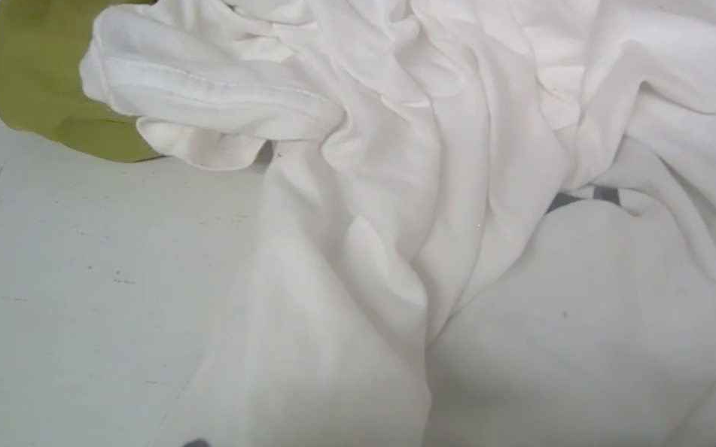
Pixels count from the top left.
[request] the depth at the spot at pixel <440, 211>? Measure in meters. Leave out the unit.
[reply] 0.169
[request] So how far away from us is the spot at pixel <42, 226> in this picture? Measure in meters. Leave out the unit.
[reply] 0.253
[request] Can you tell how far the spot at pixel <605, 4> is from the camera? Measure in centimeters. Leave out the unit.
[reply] 17.7
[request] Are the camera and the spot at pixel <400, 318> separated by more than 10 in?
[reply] No
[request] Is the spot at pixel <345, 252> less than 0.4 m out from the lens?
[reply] Yes
